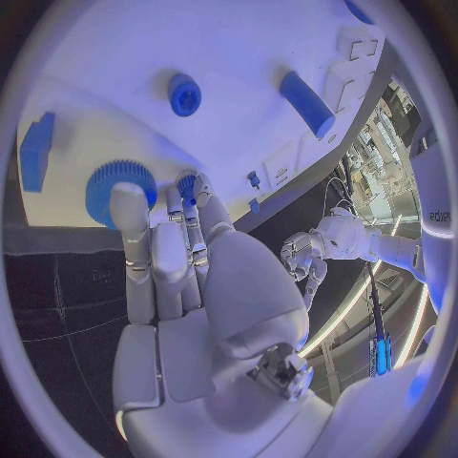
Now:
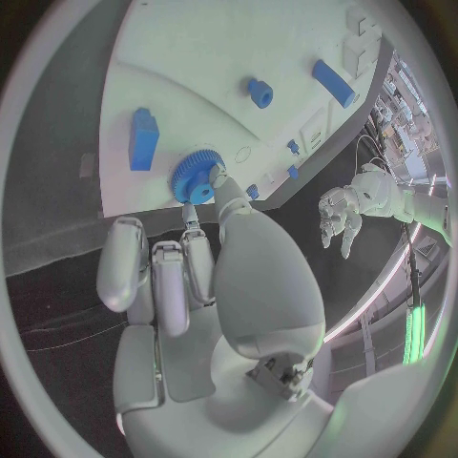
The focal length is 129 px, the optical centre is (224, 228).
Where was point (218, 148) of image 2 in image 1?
[147, 168]
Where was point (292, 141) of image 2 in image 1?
[253, 173]
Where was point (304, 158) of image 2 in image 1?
[268, 194]
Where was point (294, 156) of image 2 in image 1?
[254, 189]
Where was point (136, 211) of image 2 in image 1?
[58, 226]
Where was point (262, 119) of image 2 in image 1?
[203, 138]
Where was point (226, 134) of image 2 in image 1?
[155, 151]
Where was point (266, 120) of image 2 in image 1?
[210, 140]
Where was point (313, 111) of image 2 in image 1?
[281, 142]
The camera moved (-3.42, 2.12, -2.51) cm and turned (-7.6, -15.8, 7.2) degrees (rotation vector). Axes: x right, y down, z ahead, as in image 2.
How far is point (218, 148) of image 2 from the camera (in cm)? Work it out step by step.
In image 1: (147, 168)
Lens distortion: too large to triangulate
Estimated depth ≈ 11.8 cm
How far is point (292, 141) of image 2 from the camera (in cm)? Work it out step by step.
In image 1: (253, 173)
Lens distortion: too large to triangulate
Estimated depth ≈ 16.8 cm
